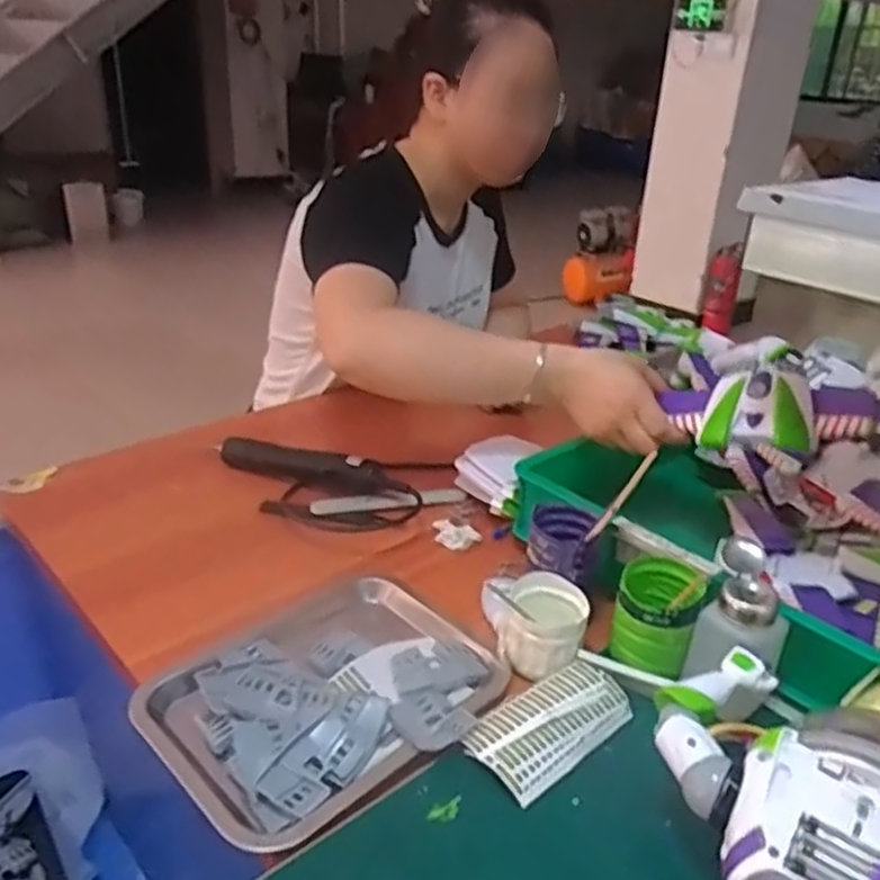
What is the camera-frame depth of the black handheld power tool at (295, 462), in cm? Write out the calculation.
Edges: (221, 447), (392, 484)
Real span across the view ~ 19.9 cm
Span in pixels = sqrt((392 - 221)**2 + (484 - 447)**2) = 175 px
Focal length ~ 790 px
Depth = focal length * real span / span in pixels = 790 * 19.9 / 175 = 89.8 cm
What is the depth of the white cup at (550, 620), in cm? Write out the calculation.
Edges: (537, 571), (537, 681)
Real span across the view ~ 9.0 cm
Span in pixels = 681 - 571 = 110 px
Depth = focal length * real span / span in pixels = 790 * 9.0 / 110 = 64.6 cm
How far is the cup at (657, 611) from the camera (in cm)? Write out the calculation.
Edges: (671, 559), (636, 668)
Real span across the view ~ 9.2 cm
Span in pixels = sqrt((671 - 636)**2 + (668 - 559)**2) = 114 px
Depth = focal length * real span / span in pixels = 790 * 9.2 / 114 = 63.8 cm
